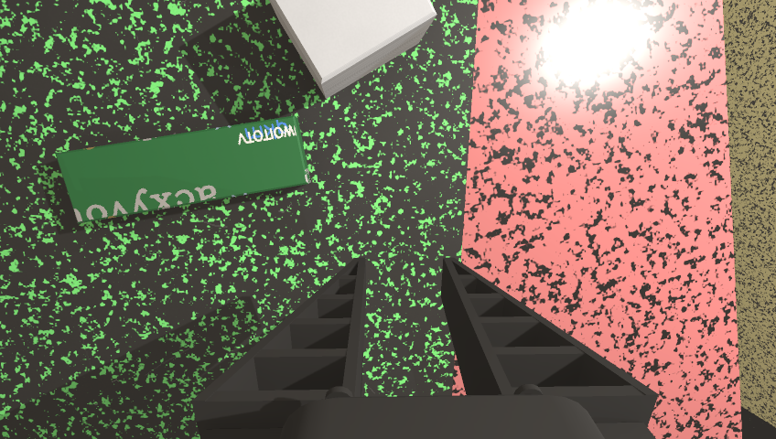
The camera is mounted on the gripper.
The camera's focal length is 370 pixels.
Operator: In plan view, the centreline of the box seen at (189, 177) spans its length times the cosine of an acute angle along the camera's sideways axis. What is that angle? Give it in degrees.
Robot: 9°
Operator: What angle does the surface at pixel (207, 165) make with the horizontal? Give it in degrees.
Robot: 0°
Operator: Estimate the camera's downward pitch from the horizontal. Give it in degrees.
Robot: 79°
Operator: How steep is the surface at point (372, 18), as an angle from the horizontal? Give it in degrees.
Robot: 0°
